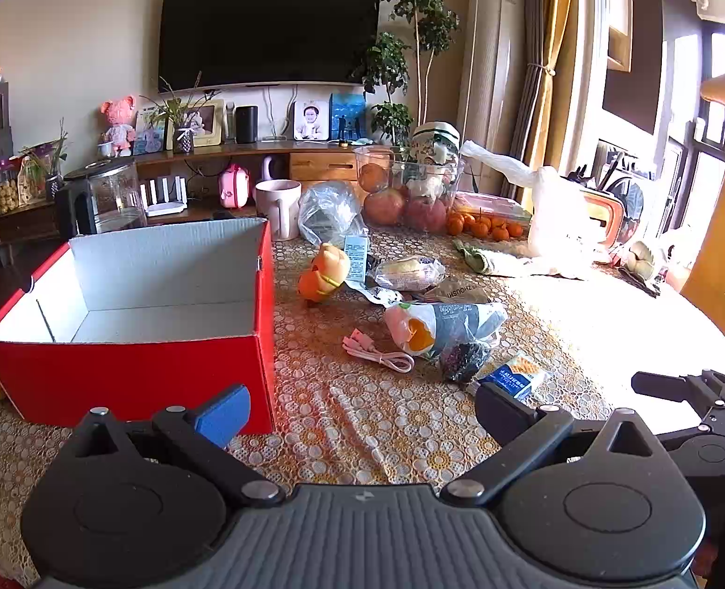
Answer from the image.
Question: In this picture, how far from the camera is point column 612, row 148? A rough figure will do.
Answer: 1.5 m

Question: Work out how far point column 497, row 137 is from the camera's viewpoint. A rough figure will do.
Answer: 1.6 m

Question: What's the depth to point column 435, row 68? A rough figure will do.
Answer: 1.6 m

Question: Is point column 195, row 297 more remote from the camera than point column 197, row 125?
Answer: nope

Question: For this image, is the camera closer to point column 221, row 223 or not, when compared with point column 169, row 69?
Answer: yep

